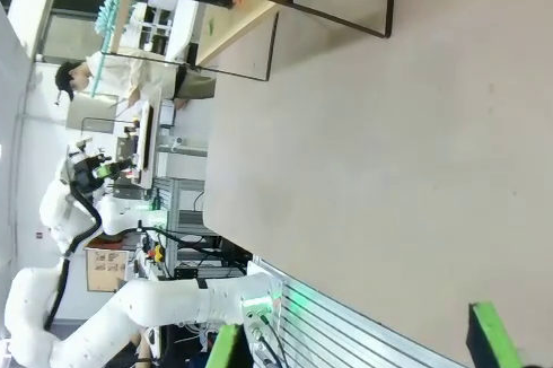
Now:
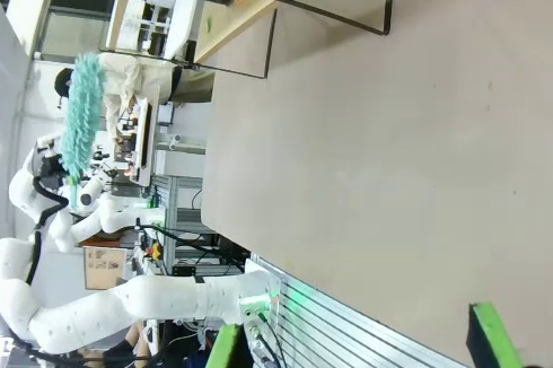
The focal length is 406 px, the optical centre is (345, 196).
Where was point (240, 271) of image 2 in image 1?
[242, 273]
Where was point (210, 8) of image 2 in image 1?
[212, 11]
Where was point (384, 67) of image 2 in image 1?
[385, 70]
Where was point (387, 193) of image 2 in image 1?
[389, 196]
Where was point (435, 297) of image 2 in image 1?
[436, 299]
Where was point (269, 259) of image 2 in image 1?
[271, 261]
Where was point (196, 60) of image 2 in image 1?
[198, 63]
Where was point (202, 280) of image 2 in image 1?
[205, 284]
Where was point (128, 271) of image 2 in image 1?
[130, 273]
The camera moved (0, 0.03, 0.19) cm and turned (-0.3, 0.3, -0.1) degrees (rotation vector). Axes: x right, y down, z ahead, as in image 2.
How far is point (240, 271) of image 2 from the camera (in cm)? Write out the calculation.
Same point in image 1: (242, 273)
Lens distortion: small
Corrected for the turn = (242, 273) rotated by (0.3, -0.3, 0.1) degrees = (240, 271)
Disparity in x = 240 - 240 = 0 px, too small to triangulate
Depth ≈ 262.1 cm
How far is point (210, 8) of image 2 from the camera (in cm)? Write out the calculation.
Same point in image 1: (212, 11)
Lens distortion: too large to triangulate
Depth ≈ 70.1 cm
